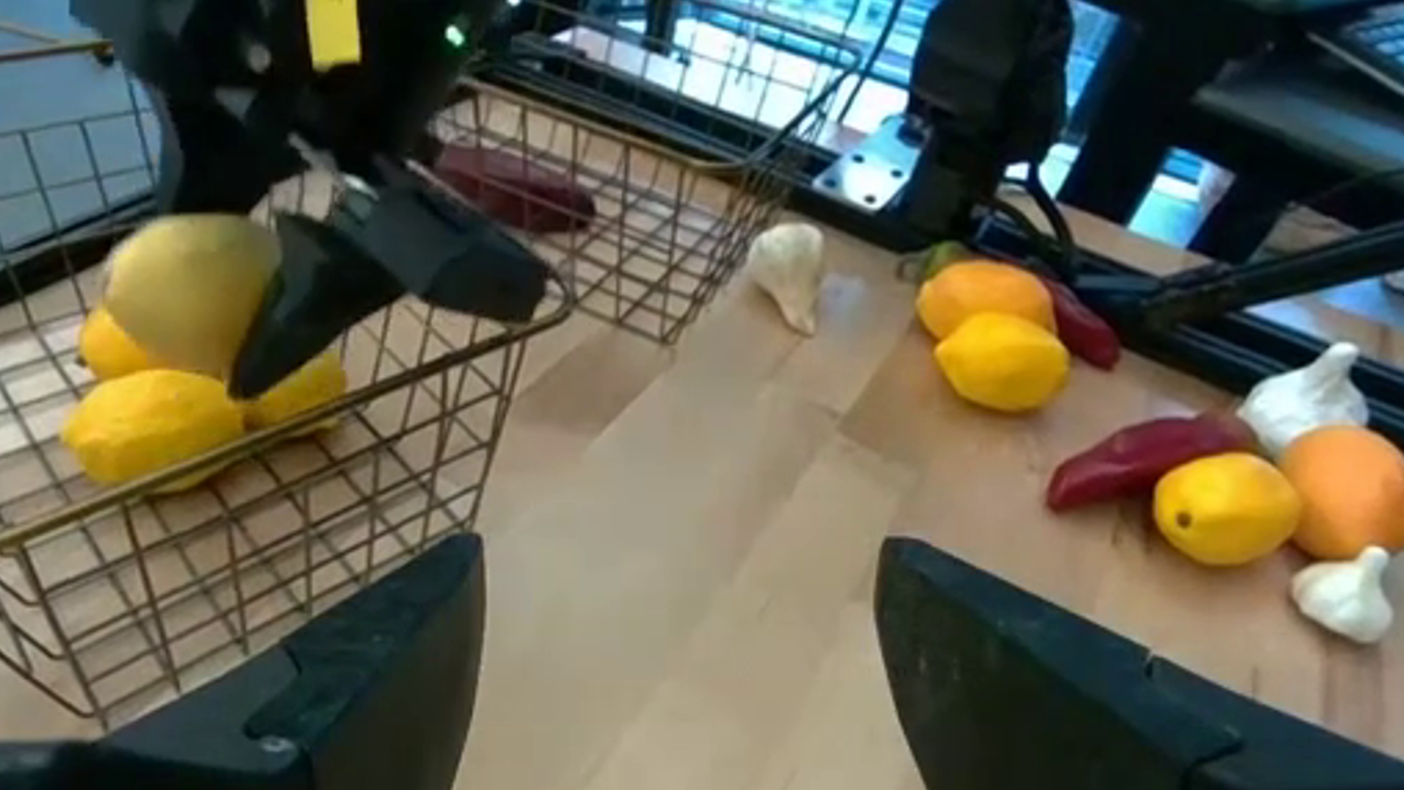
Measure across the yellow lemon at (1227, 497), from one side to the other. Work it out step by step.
Real size: about 5.1 cm
Edges: (1227, 454), (1227, 564)
Apparent size = 564 - 454 = 110 px
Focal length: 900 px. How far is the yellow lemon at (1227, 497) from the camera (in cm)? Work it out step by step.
Depth = focal length * real size / apparent size = 900 * 5.1 / 110 = 41.7 cm
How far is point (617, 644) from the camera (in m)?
0.356
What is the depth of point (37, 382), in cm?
42.4
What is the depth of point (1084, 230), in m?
0.657
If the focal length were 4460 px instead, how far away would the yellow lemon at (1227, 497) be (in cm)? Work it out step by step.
Depth = focal length * real size / apparent size = 4460 * 5.1 / 110 = 206.8 cm
